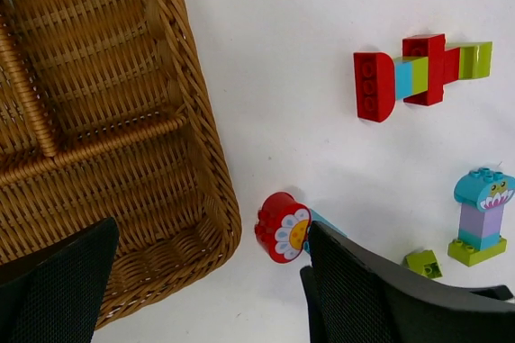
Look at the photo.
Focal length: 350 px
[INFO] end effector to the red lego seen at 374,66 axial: 0.196 metres
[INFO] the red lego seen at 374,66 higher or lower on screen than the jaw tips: higher
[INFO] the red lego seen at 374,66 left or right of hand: right
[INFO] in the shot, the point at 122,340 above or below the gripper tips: below
